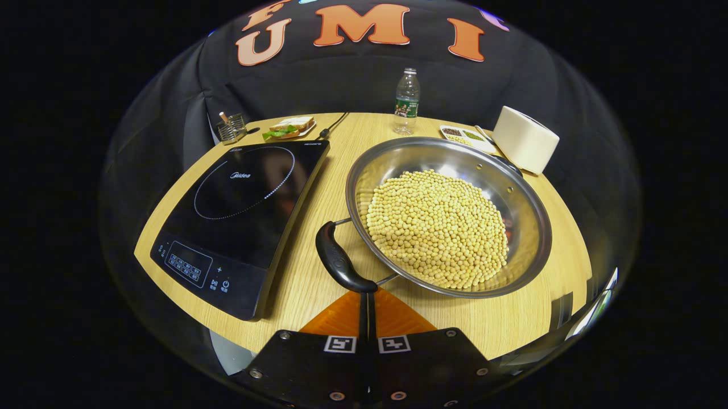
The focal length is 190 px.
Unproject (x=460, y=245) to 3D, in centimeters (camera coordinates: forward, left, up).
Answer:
(19.9, -11.8, -5.1)

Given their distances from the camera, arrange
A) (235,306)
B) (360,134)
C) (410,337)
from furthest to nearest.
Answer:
(360,134)
(235,306)
(410,337)

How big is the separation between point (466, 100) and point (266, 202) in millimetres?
755

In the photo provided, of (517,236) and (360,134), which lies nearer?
(517,236)

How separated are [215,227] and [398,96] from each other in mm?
471

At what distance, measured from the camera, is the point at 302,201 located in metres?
0.216

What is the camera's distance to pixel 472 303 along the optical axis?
5.83 inches

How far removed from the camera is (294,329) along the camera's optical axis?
13.5 cm

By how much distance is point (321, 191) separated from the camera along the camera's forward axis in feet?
0.924

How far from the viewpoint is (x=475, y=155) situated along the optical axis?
0.261 metres

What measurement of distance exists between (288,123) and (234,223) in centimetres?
38.0

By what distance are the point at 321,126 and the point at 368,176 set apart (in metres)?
0.359

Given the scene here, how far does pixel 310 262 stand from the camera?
0.637 ft

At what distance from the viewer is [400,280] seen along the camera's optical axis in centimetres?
17.8

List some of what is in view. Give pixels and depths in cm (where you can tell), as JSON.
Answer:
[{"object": "water bottle", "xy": [406, 102]}, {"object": "cable", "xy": [327, 130]}, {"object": "black induction cooktop", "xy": [239, 210], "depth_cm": 19.0}, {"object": "wide steel pot", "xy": [523, 193]}, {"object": "small glass holder", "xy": [231, 128]}, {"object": "white box-shaped appliance", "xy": [524, 140]}]

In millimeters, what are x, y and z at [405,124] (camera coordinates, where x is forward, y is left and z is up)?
(412, -103, 243)

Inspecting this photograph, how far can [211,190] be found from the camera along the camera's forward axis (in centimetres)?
21.8

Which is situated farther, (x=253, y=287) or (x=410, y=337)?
(x=253, y=287)
